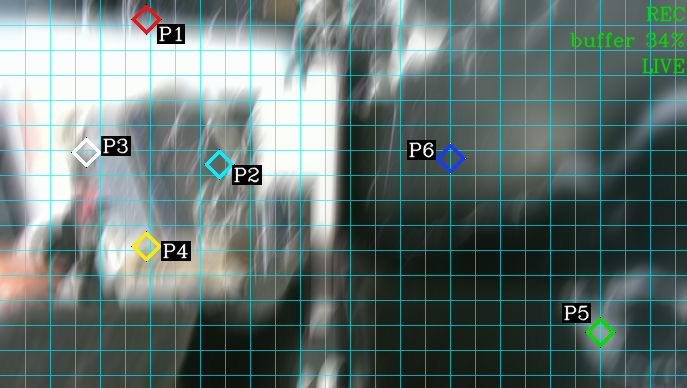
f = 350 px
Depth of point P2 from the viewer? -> 23.7 cm
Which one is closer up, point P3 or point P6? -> point P6
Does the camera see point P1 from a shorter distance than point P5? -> nope
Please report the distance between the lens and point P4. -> 18.8 cm
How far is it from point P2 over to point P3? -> 59.6 cm
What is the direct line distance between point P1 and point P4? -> 20.9 cm
